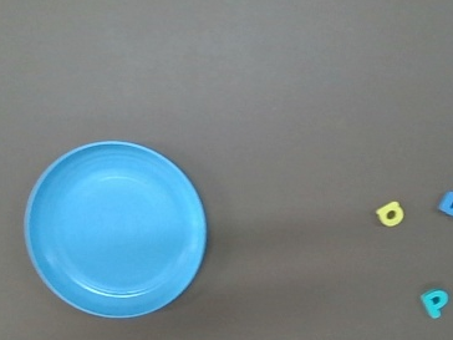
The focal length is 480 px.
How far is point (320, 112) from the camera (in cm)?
52.5
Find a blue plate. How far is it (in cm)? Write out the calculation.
Pixel: (116, 219)
Opposite edges: (25, 229), (205, 229)
Apparent size = 205 − 25 = 180 px
Physical size ≈ 19.8 cm
Distance from the camera = focal length × physical size / apparent size = 480 × 19.8 / 180 = 52.8 cm
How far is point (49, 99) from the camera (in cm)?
52.9
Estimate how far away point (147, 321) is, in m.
0.571
